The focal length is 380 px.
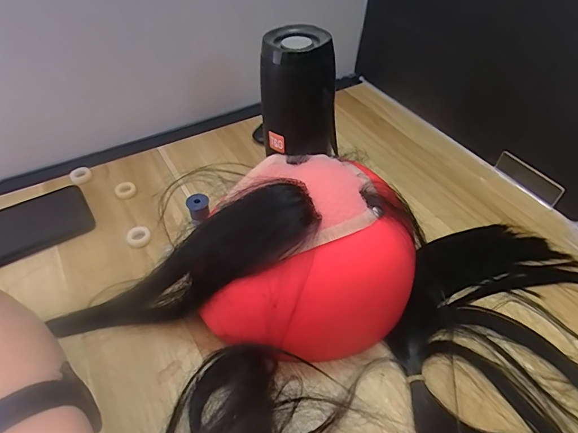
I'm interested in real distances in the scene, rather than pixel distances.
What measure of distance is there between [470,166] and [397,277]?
27.2 centimetres

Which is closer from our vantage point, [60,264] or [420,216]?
[60,264]

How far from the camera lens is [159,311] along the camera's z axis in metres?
0.327

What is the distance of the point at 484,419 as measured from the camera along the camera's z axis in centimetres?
28.6

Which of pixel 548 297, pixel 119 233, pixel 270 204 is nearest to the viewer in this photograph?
pixel 270 204

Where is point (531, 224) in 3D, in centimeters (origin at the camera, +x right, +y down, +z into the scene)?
(27.0, 0.9, 42.6)

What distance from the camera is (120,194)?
1.470ft

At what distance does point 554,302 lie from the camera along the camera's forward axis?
1.179ft

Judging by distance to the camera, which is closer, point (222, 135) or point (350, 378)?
point (350, 378)

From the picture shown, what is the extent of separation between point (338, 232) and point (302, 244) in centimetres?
2.6

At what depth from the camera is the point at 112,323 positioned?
33.8 cm

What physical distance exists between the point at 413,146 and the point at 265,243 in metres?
0.352

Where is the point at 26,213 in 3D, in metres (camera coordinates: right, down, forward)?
(-0.292, -0.003, 0.425)

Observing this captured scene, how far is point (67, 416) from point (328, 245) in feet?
0.585

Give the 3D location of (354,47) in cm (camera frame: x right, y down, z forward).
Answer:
(10.4, -26.8, 60.4)

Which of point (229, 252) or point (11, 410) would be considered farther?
point (229, 252)

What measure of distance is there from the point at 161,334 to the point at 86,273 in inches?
4.31

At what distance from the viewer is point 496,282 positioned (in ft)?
1.228

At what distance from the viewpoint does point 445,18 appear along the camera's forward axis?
2.058 feet

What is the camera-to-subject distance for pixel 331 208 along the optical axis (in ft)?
0.891

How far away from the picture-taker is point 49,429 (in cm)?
19.3

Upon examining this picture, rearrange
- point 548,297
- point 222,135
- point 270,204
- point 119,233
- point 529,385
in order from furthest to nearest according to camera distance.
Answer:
point 222,135
point 119,233
point 548,297
point 529,385
point 270,204

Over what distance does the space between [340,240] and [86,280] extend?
26.0cm
